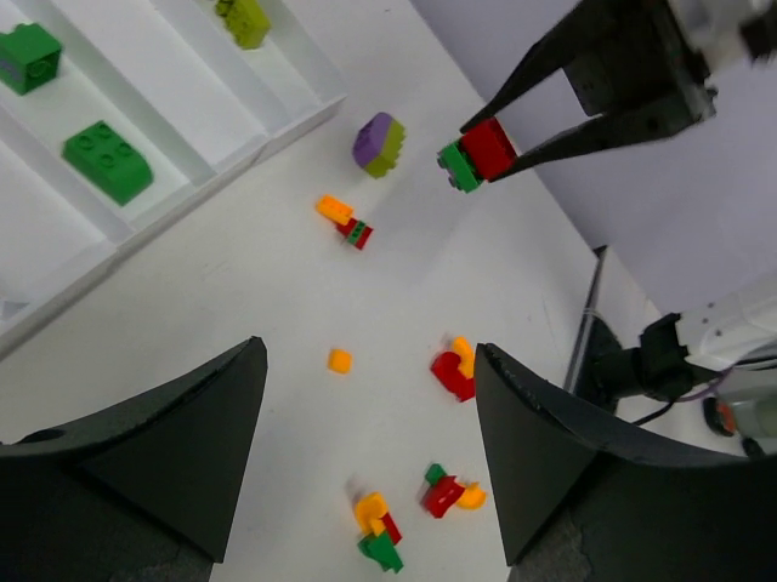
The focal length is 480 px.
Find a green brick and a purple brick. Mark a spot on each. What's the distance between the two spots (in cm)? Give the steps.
Green brick: pixel (98, 152), depth ≈ 30.9 cm
Purple brick: pixel (370, 140), depth ≈ 48.2 cm
Difference in the image plane ≈ 18.4 cm
Depth difference = 48.2 - 30.9 = 17.3 cm
Total distance = sqrt(difference in the image plane^2 + depth difference^2) = sqrt(18.4^2 + 17.3^2) = 25.3 cm
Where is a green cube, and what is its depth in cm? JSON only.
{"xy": [30, 51], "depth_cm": 29.2}
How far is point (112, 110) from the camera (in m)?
0.345
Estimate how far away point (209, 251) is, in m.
0.362
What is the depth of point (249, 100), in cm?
42.2
